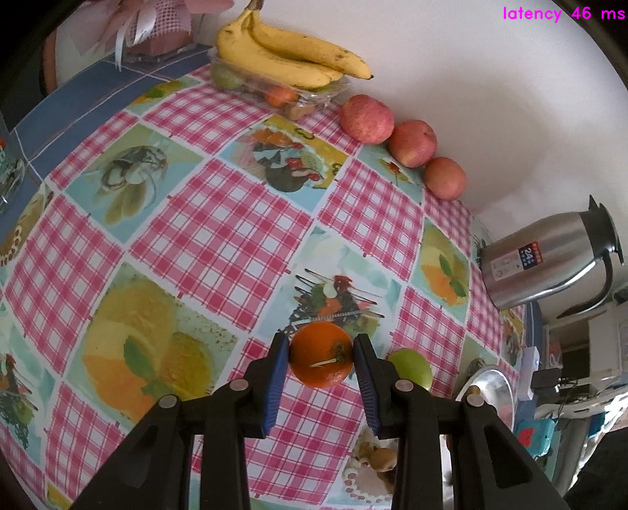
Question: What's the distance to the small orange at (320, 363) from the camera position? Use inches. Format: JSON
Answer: {"value_in": 4.4}

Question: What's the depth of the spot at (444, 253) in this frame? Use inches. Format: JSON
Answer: {"value_in": 12.1}

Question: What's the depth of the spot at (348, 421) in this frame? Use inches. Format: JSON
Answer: {"value_in": 7.3}

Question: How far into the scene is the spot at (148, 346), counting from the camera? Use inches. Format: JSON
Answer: {"value_in": 5.5}

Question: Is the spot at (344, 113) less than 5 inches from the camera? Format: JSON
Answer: {"value": false}

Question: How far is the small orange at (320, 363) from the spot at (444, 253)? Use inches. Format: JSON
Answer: {"value_in": 10.8}

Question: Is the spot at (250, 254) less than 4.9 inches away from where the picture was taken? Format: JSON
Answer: {"value": false}

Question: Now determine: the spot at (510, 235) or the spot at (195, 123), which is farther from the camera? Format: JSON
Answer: {"value": "spot at (510, 235)"}

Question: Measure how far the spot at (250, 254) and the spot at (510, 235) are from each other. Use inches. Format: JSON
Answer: {"value_in": 16.2}

